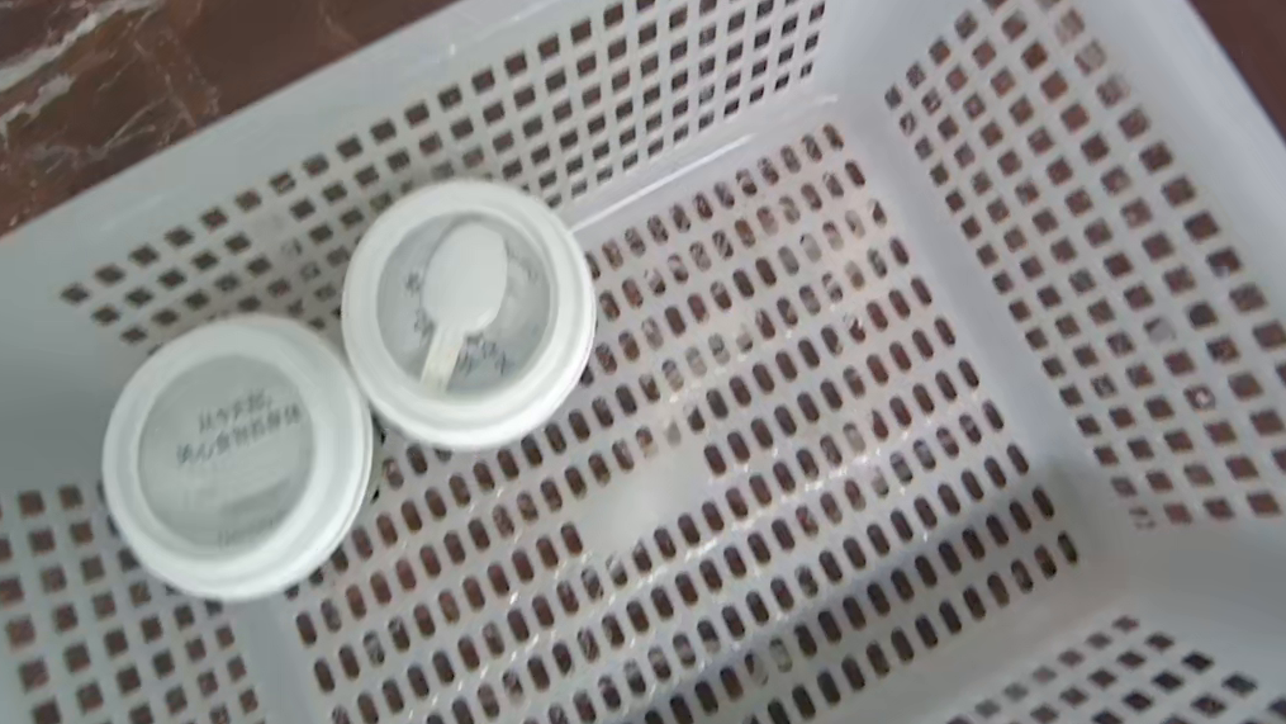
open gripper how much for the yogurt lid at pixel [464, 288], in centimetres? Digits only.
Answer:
6.9
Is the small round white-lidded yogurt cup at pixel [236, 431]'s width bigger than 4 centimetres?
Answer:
Yes.
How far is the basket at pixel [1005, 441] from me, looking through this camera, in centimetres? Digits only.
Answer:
30.1
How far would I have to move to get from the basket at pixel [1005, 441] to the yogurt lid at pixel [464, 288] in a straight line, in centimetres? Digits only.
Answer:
20.0
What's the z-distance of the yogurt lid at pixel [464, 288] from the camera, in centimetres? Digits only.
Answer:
24.1
